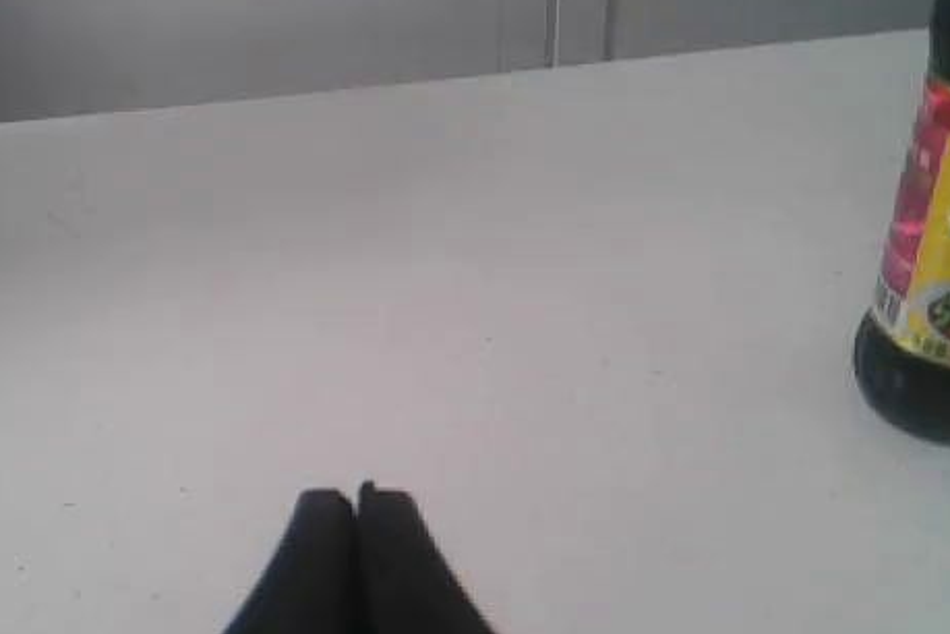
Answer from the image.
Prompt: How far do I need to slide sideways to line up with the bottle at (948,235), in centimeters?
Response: 19.4 to the right

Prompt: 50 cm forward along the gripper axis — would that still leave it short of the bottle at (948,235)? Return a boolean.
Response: False

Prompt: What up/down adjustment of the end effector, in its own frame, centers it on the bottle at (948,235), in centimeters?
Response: 2.8 down

